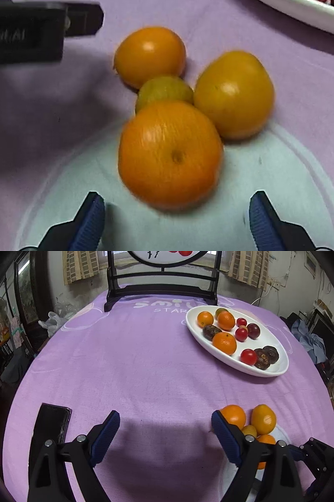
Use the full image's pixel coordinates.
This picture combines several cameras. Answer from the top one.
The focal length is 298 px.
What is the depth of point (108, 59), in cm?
18.4
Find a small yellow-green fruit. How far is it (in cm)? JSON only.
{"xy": [164, 91], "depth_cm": 13.4}
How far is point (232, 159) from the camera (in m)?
0.137
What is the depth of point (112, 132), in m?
0.153
